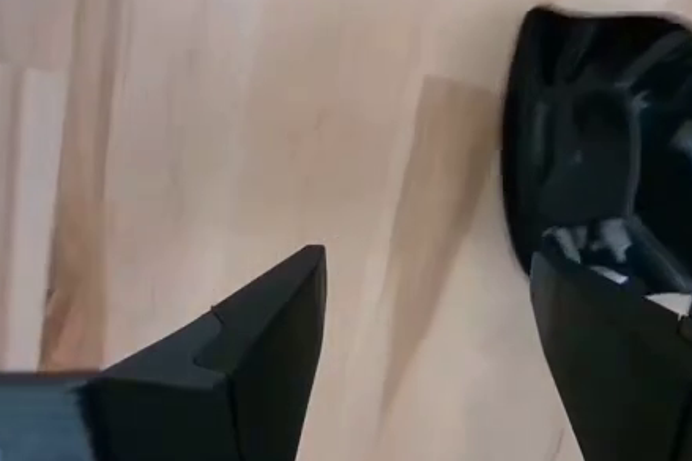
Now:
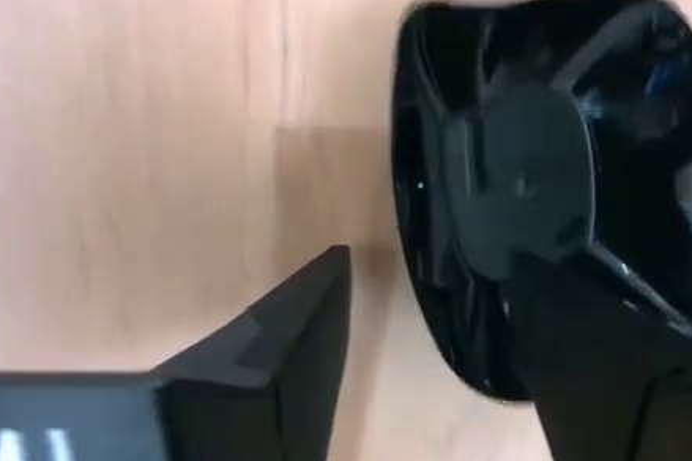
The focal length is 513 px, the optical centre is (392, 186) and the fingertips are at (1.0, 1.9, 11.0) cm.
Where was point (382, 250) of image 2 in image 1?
[478, 176]
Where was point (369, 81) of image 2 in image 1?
[492, 57]
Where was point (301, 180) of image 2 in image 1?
[434, 114]
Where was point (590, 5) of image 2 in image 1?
[646, 28]
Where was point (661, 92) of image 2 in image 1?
[689, 97]
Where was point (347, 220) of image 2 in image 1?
[459, 150]
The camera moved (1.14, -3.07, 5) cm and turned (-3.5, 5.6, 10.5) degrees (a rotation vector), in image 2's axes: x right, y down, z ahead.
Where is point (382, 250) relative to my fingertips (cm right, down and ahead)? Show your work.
Same point in image 1: (478, 176)
Lens distortion: small
Corrected for the turn = (478, 176) rotated by (3.5, -5.6, -10.5) degrees = (422, 134)
Parallax in y = 134 - 250 = -116 px
Pixels from centre = 134 - 186 = -52 px
Depth = (focal length × move down - pixels from centre × move ahead) / parallax = (513 × (-3.07) - (-52) × 5) / (-116) = (-1574.91 - (-260)) / (-116) = -1314.91 / (-116) = 11.3 cm
Right of the camera = (x - centre x) × depth / focal length = (382 - 392) × 11.3 / 513 = -0.2 cm
Down from the camera = (y - centre y) × depth / focal length = (250 - 186) × 11.3 / 513 = 1.4 cm
From the fingertips = (right, down, depth) - fingertips = (-0.2, 1.4, 11.3) - (1.0, 1.9, 11.0) = (-1.2, -0.5, 0.3) cm
Between the fingers? yes
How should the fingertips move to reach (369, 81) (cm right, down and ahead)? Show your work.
Same point in image 1: (492, 57)
Lens distortion: small
Corrected for the turn = (492, 57) rotated by (3.5, -5.6, -10.5) degrees = (414, 13)
Parallax in y = 13 - 81 = -68 px
Pixels from centre = 13 - 186 = -173 px
Depth = (focal length × move down - pixels from centre × move ahead) / parallax = (513 × (-3.07) - (-173) × 5) / (-68) = (-1574.91 - (-865)) / (-68) = -709.91 / (-68) = 10.4 cm
Right of the camera = (x - centre x) × depth / focal length = (369 - 392) × 10.4 / 513 = -0.5 cm
Down from the camera = (y - centre y) × depth / focal length = (81 - 186) × 10.4 / 513 = -2.1 cm
From the fingertips = (right, down, depth) - fingertips = (-0.5, -2.1, 10.4) - (1.0, 1.9, 11.0) = (-1.5, -4.0, -0.6) cm
Between the fingers? no
